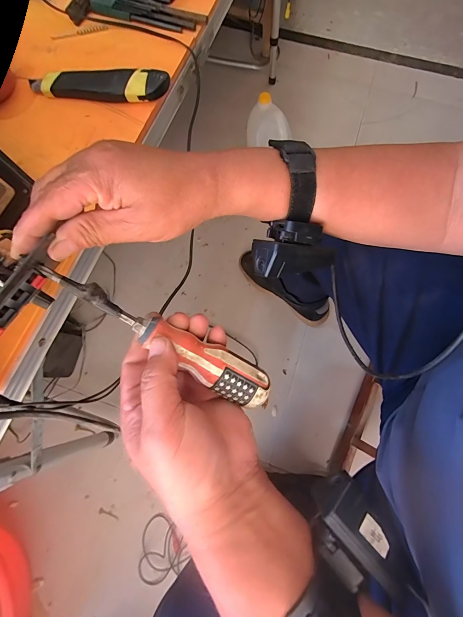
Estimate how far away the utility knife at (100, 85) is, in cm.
35.1
